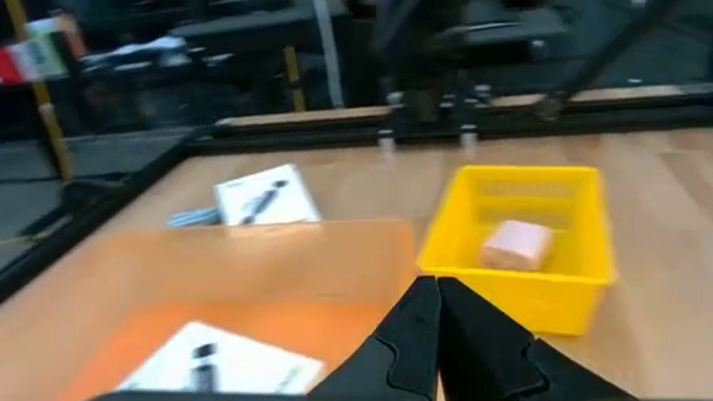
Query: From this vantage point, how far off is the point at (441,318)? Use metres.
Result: about 0.083 m
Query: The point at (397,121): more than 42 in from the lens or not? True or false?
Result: false
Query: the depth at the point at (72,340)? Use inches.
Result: about 13.5 in
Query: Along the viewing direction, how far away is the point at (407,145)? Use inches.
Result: about 24.9 in
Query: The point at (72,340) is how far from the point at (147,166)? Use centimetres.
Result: about 35.1 cm
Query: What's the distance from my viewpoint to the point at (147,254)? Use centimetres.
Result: about 38.5 cm
